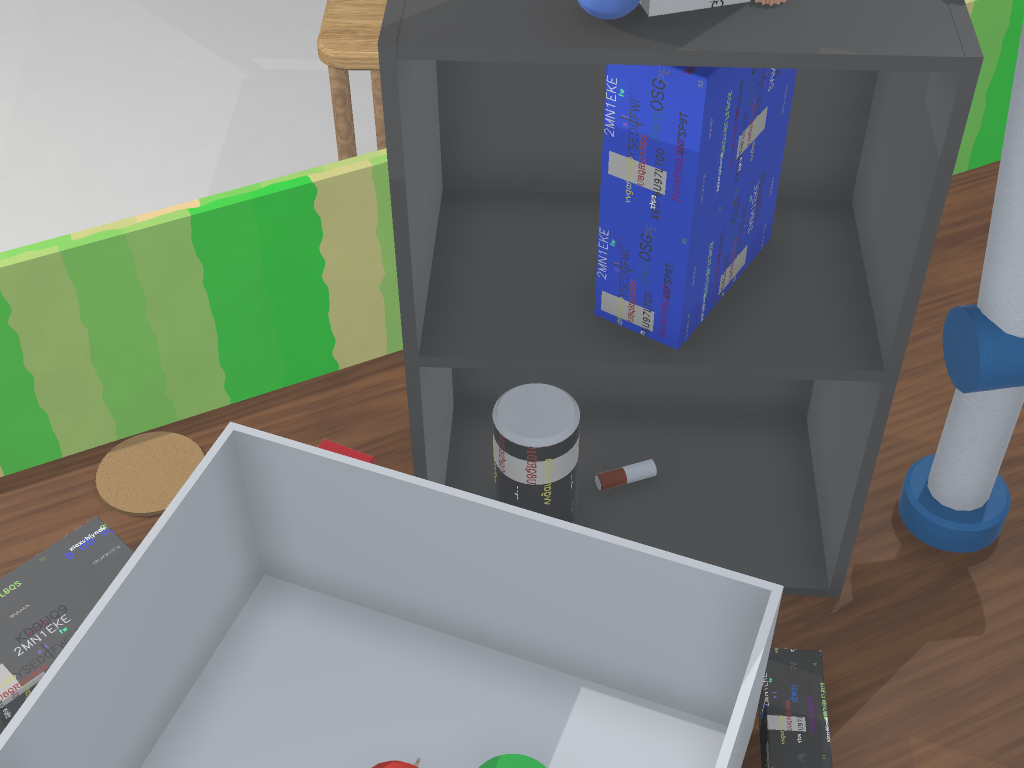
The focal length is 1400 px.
**How far does the camera sit from the point at 283,570 (cm)? Answer in JSON.**
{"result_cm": 109.0}

**How far does the camera sit from the box near 685,189 (cm)? Answer in JSON.**
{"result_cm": 84.2}

**How far does the camera sit from the battery near 625,475 (cm)? Answer in JSON.**
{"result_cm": 115.1}

**How far does the camera sit from the point at 644,735 (cm)? Answer in JSON.**
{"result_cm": 100.1}

**How far does the camera sit from the point at 654,676 (cm)? Answer in JSON.**
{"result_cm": 99.9}

**How far does the camera sit from the can near 537,450 (cm)? Answer in JSON.**
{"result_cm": 103.4}

**So how far away from us is the coaster near 146,472 in this picture (cm)? Answer in JSON.**
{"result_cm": 118.1}

